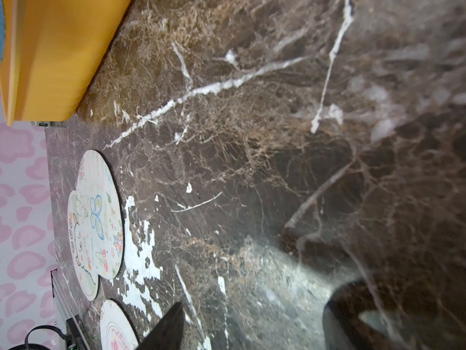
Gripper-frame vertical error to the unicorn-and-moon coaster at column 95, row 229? 116 mm down
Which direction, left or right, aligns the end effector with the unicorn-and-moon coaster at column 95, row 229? left
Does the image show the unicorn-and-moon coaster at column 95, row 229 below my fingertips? no
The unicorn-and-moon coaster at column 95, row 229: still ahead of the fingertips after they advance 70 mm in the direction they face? yes
